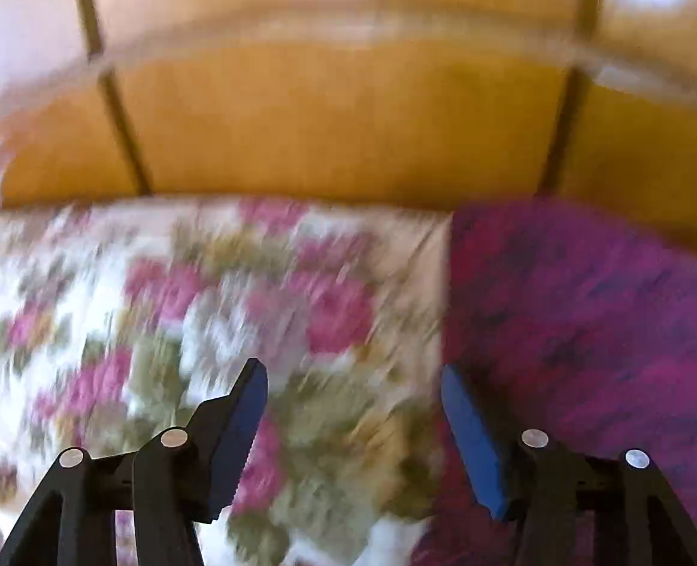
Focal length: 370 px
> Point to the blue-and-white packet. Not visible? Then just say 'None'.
None
> is the surface at (235, 12) further away than 50 cm from cam
Return a boolean.
false
> So which is further, the surface at (243, 232) or the surface at (159, 165)?
The surface at (159, 165) is deeper.
> Where in the image do you see the floral bedspread, and how far from the camera (in cm)? Not visible? Then just say 'None'.
(146, 355), 19.9 cm
